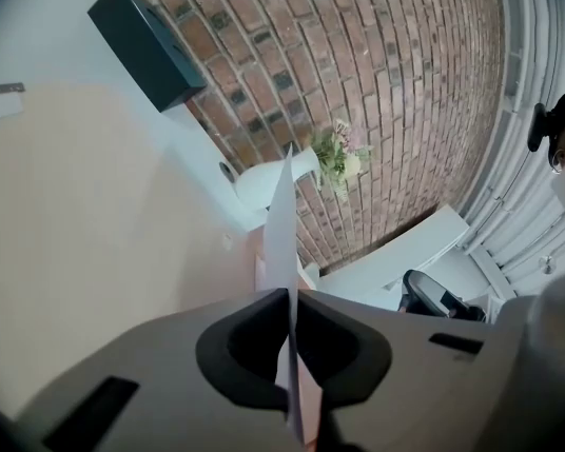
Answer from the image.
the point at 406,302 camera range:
0.191 m
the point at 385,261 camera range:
1.033 m
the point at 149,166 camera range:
0.145 m
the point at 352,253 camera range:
1.168 m
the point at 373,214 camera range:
0.844 m
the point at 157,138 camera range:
0.169 m
